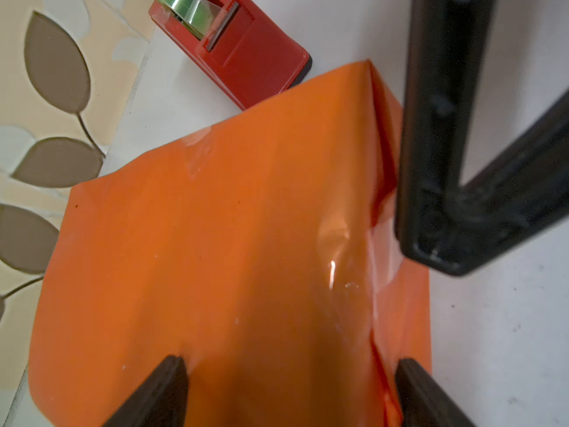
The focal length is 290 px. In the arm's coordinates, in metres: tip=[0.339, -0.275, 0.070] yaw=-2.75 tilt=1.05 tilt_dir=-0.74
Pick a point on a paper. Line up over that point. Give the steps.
Paper: pixel (237, 244)
Going straight down, the gripper lands at: (290, 380)
Offset right in the picture: about -0.008 m
Offset up in the picture: about 0.039 m
Picture right, in the arm's axes = (cos(yaw), sin(yaw)) = (cos(-2.75), sin(-2.75)) = (-0.924, -0.382)
Picture up, in the arm's axes = (-sin(yaw), cos(yaw)) = (0.382, -0.924)
Move = offset right * picture right + offset up * picture up = -0.008 * (-0.924, -0.382) + 0.039 * (0.382, -0.924) = (0.022, -0.033) m
Goal = tip + move = (0.339, -0.275) + (0.022, -0.033) = (0.361, -0.308) m
Length of the move = sqrt(0.022^2 + (-0.033)^2) = 0.040 m
Lined up before moving (within 0.02 m)? 0.040 >= 0.02, so no
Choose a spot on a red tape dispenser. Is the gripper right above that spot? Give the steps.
Red tape dispenser: pixel (233, 47)
Going straight down, the gripper lands at: (290, 380)
Offset right in the picture: about -0.041 m
Offset up in the picture: about 0.171 m
Picture right, in the arm's axes = (cos(yaw), sin(yaw)) = (cos(-2.75), sin(-2.75)) = (-0.924, -0.382)
Picture up, in the arm's axes = (-sin(yaw), cos(yaw)) = (0.382, -0.924)
Move = offset right * picture right + offset up * picture up = -0.041 * (-0.924, -0.382) + 0.171 * (0.382, -0.924) = (0.103, -0.142) m
Goal = tip + move = (0.339, -0.275) + (0.103, -0.142) = (0.442, -0.417) m
Length of the move = sqrt(0.103^2 + (-0.142)^2) = 0.175 m
Lined up (within 0.02 m)? 0.175 >= 0.02, so no
